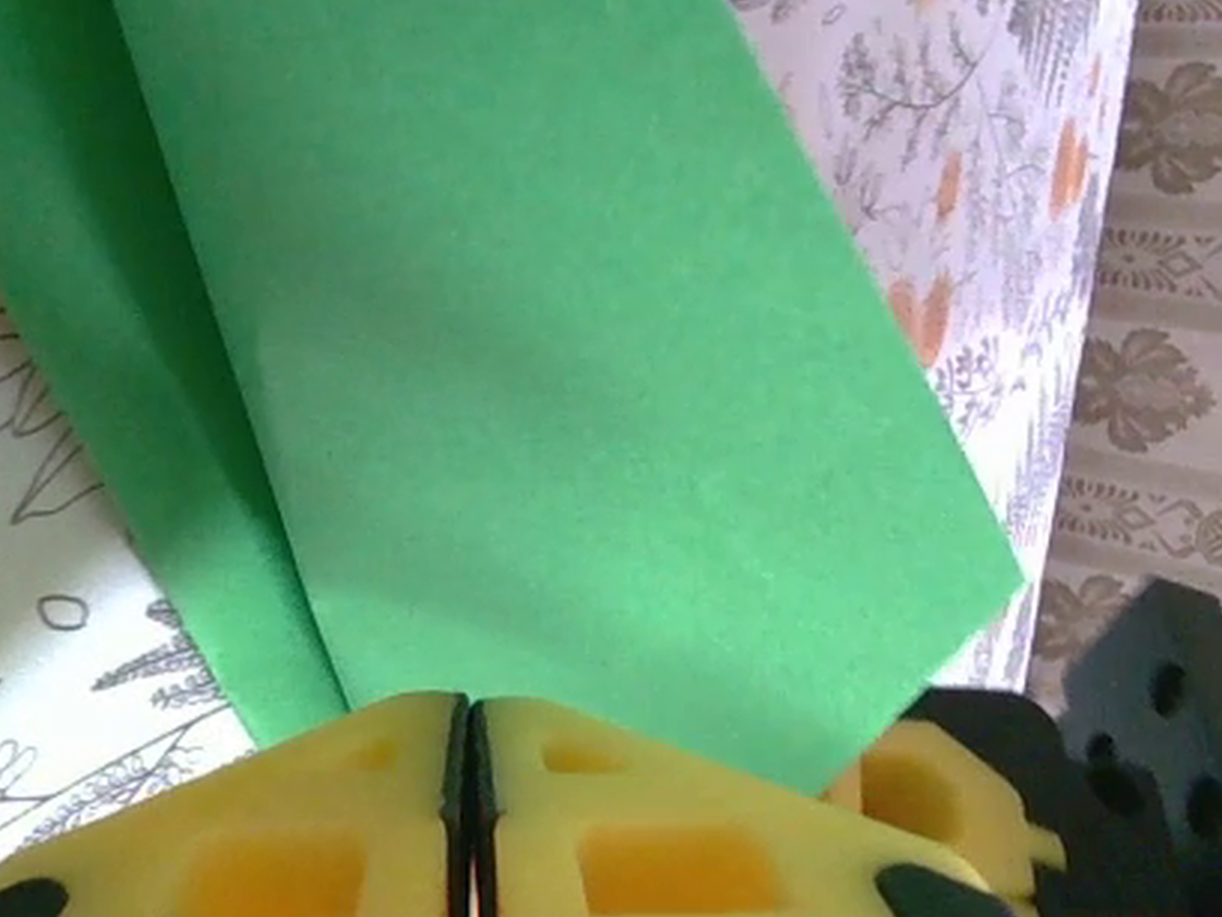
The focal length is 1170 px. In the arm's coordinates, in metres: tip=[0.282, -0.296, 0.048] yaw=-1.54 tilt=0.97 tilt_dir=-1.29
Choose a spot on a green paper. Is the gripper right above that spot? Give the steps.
Green paper: at (608, 452)
Spot straight below the gripper: (215, 643)
Offset right in the picture ≈ 0.011 m
Offset up in the picture ≈ 0.024 m
Picture right, in the arm's axes = (cos(yaw), sin(yaw)) = (cos(-1.54), sin(-1.54)) = (0.031, -1.000)
Picture up, in the arm's axes = (-sin(yaw), cos(yaw)) = (1.000, 0.031)
Move = offset right × picture right + offset up × picture up = 0.011 × (0.031, -1.000) + 0.024 × (1.000, 0.031) = (0.024, -0.010) m
New position = tip + move = (0.282, -0.296) + (0.024, -0.010) = (0.306, -0.306) m
Length of the move = √(0.024² + (-0.010)²) = 0.026 m
Lined up (within 0.02 m)? 0.026 ≥ 0.02, so no
